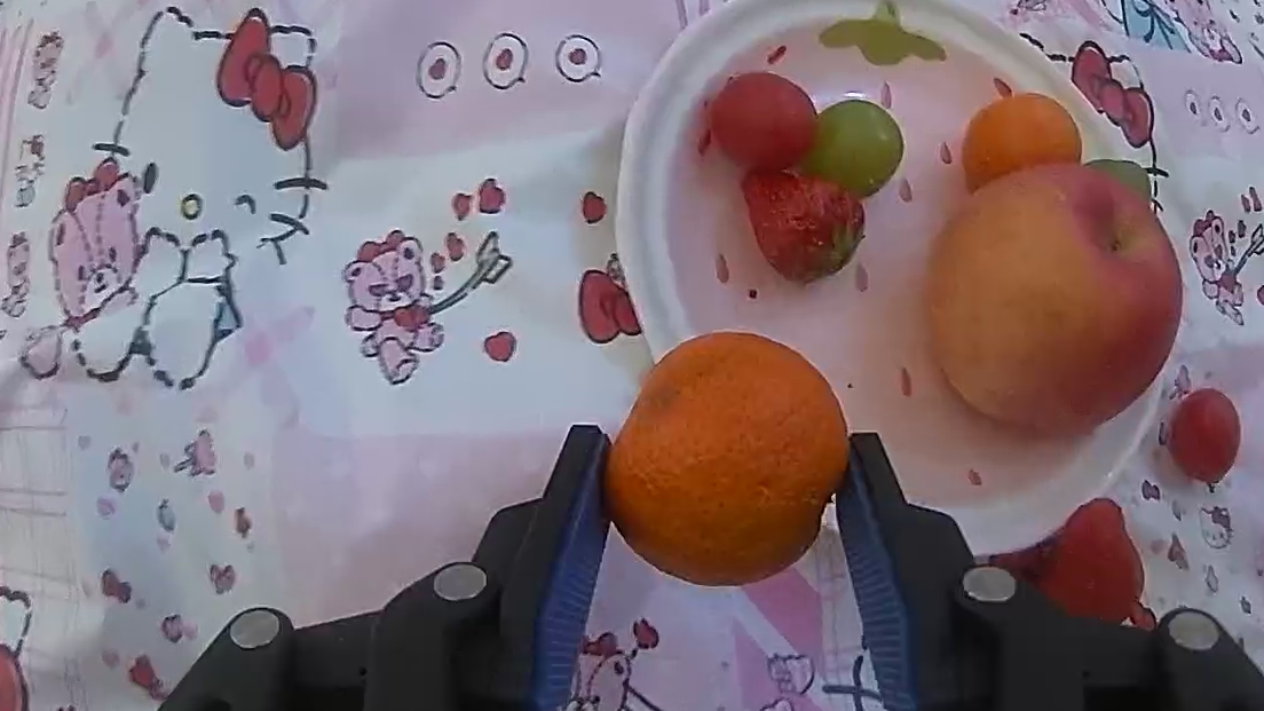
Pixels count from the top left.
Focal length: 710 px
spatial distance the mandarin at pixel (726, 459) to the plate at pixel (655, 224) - 4 in
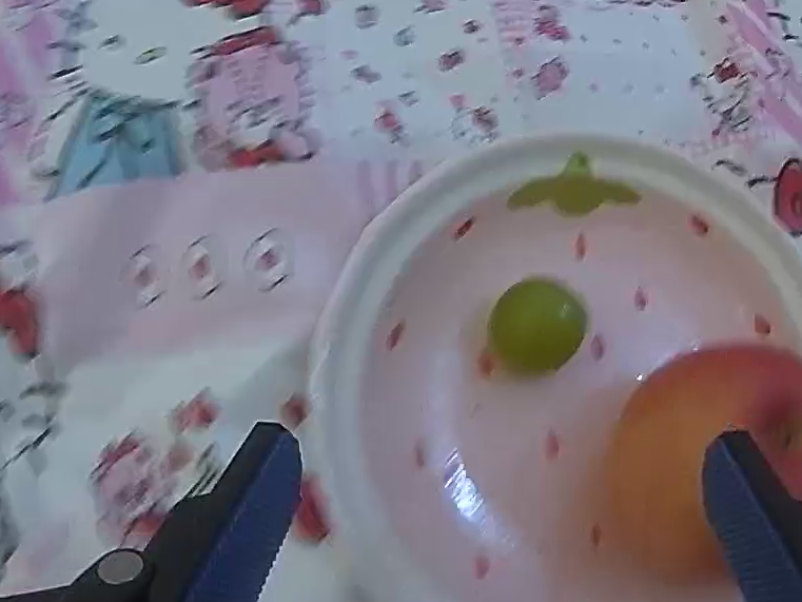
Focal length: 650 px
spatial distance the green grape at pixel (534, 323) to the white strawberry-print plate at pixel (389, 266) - 2 in
